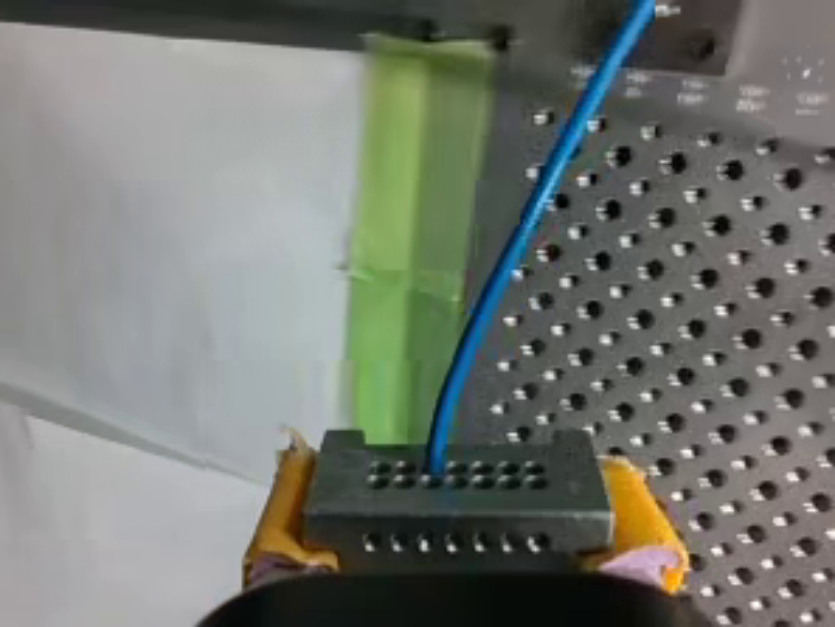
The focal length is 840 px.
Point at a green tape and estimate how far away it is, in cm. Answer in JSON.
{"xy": [425, 77], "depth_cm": 32.8}
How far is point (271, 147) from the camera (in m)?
0.358
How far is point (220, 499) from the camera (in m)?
0.429
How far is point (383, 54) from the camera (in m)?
0.330
